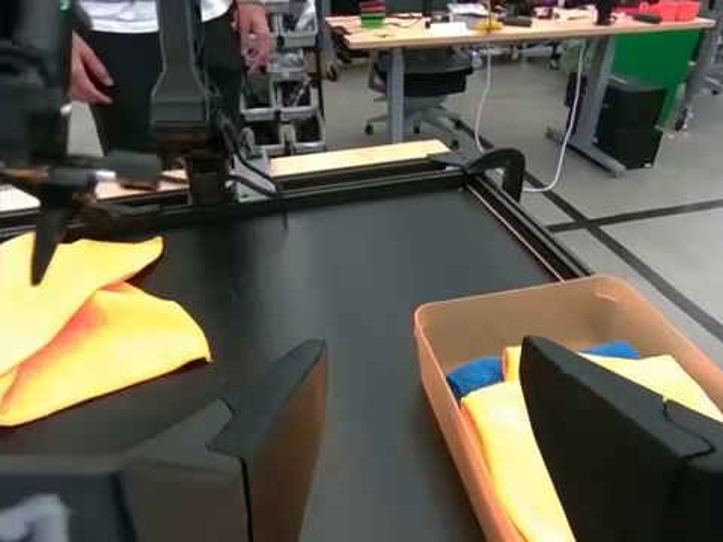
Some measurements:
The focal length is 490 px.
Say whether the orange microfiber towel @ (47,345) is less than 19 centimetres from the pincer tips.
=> no
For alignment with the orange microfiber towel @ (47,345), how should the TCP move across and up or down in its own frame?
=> left: 30.3 centimetres / down: 15.5 centimetres
